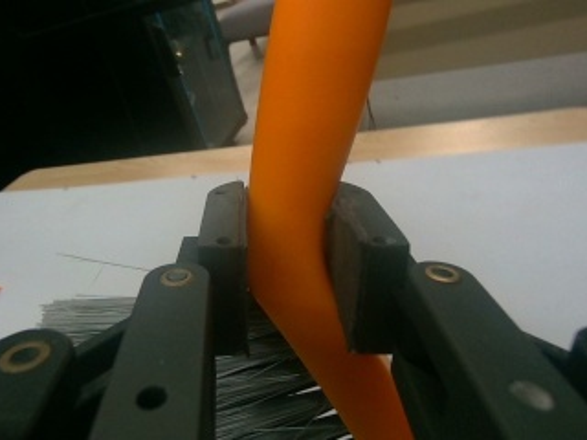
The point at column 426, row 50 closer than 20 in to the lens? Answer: No
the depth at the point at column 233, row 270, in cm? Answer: About 7.7 cm
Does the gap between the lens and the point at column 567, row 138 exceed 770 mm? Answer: No
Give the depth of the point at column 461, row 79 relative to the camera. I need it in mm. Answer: About 1358 mm
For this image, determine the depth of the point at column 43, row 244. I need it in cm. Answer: About 39.9 cm
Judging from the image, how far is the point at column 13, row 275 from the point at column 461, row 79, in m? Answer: About 1.388 m
